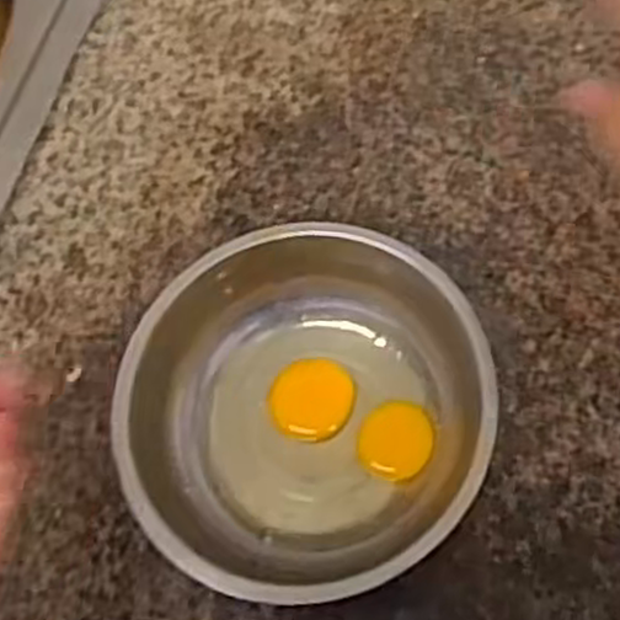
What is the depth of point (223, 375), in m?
0.51
